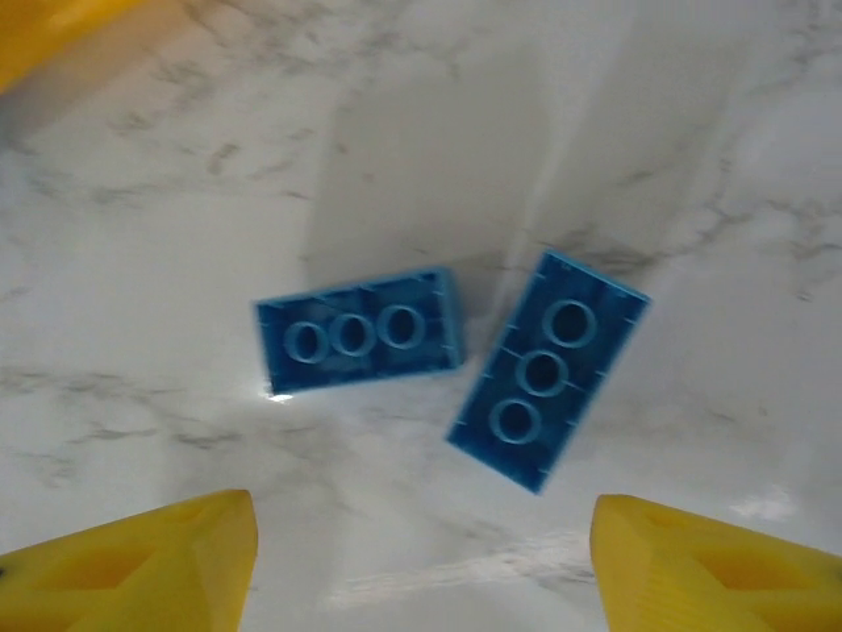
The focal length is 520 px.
What would you say the width of the blue lego at (x=574, y=319) is?
=> 3.0 cm
Give the 3D distance separating the yellow bin at (x=36, y=26) and the blue lego at (x=574, y=319).
=> 20.0 cm
how long the blue lego at (x=574, y=319) is?
=> 6.3 cm
Seen from the camera, which is farther off, the yellow bin at (x=36, y=26) or the blue lego at (x=574, y=319)?
=> the yellow bin
